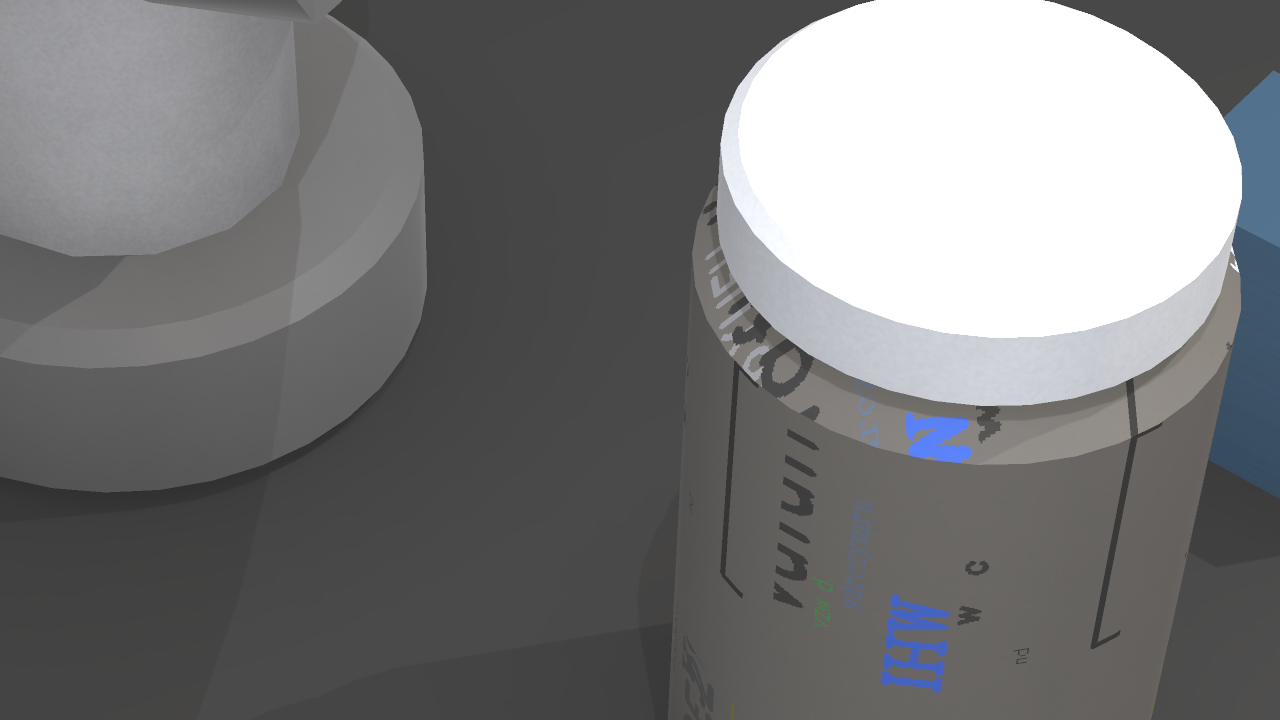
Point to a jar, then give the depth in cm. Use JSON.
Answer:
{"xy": [950, 370], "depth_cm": 36.9}

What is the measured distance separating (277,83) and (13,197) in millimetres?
43

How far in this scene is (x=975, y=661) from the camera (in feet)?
1.314

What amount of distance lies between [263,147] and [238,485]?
54mm

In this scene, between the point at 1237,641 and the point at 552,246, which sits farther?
the point at 552,246

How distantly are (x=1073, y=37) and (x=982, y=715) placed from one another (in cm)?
8.6

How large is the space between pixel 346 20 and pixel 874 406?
0.235 metres

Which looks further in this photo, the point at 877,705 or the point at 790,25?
the point at 790,25

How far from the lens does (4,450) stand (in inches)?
19.51

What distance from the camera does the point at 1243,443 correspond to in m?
0.508

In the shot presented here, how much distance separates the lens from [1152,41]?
1.935 feet

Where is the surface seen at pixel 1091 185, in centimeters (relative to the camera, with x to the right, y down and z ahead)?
(5.3, -2.0, 38.0)

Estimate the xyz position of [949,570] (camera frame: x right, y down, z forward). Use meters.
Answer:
(0.037, 0.025, 0.389)

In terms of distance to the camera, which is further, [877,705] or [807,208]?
[877,705]

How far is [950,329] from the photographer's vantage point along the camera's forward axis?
36.5 cm

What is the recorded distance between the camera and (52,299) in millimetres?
484

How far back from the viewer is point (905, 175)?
0.381m

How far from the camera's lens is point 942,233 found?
1.226 ft
